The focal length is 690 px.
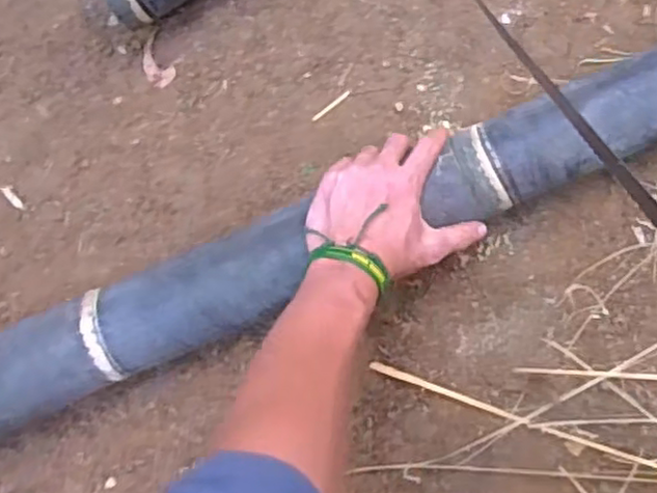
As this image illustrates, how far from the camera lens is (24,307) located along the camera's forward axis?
0.720 m

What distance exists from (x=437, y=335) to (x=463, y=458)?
10.3 centimetres

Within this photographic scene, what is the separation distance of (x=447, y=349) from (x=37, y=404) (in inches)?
13.19

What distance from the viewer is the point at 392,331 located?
65.2 centimetres

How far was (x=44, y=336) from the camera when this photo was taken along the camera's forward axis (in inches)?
23.91

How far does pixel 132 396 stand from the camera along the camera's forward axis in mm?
694

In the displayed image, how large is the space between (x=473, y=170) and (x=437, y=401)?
0.211 metres

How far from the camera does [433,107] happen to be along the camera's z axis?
65.0cm

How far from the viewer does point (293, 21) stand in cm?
67.5

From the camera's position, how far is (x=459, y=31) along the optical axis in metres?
0.639

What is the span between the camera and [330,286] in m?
0.498

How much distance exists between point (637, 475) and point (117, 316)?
456 millimetres

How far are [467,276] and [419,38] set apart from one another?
0.235m

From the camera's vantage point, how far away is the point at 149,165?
0.696 meters

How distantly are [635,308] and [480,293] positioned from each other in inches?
5.55

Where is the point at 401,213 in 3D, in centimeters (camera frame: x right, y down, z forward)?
(6.0, -2.8, 53.8)

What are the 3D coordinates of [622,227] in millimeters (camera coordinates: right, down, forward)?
(276, -17, 610)

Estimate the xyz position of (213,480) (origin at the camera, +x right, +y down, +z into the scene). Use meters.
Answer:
(-0.043, 0.093, 0.323)
